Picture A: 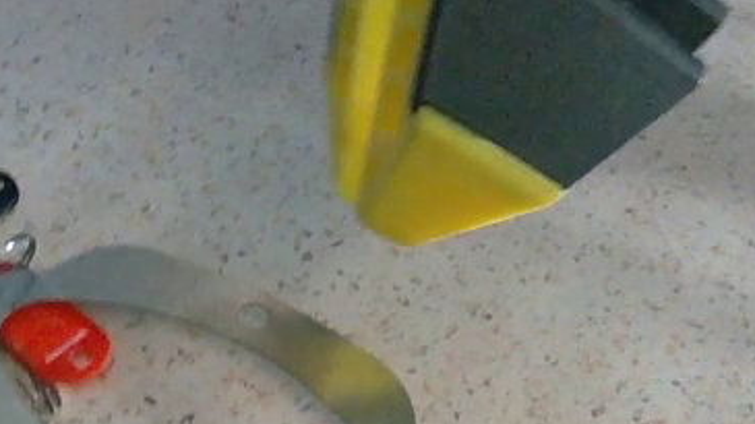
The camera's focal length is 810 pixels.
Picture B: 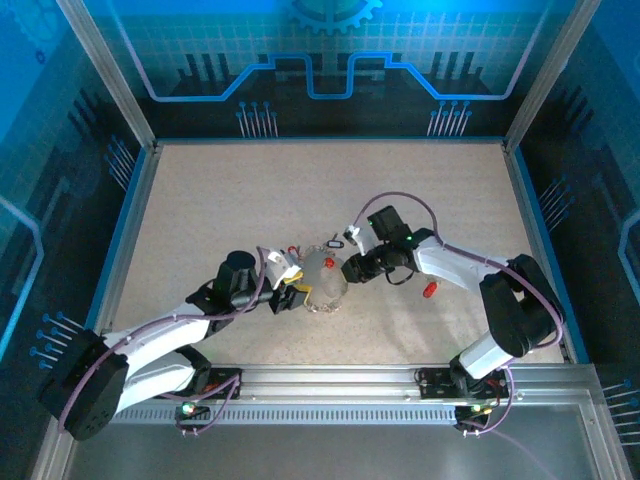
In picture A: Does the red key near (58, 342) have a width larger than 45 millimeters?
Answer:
Nope
